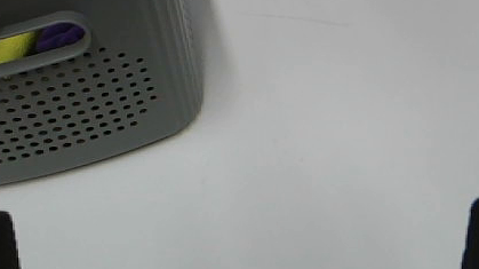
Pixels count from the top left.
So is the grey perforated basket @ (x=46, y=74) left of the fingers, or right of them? left
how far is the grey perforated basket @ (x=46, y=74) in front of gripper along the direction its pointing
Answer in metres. about 0.233m
